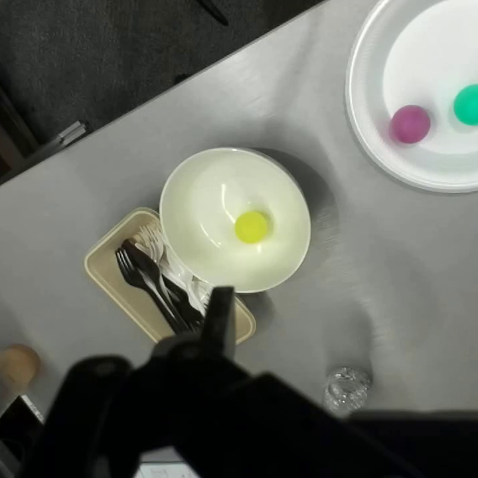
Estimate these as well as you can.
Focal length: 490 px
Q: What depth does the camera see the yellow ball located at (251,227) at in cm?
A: Depth: 58.4 centimeters.
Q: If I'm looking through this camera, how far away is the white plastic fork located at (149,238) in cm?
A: About 66.2 centimeters.
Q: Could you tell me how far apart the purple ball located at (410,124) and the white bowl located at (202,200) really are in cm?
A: Roughly 25.5 centimeters in a straight line.
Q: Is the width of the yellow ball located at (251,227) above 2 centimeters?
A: Yes.
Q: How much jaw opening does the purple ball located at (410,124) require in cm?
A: Approximately 3.9 centimeters.
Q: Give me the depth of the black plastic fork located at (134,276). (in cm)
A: The depth is 68.0 centimeters.
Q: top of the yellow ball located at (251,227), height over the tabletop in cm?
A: Its top is 4.2 centimeters up.
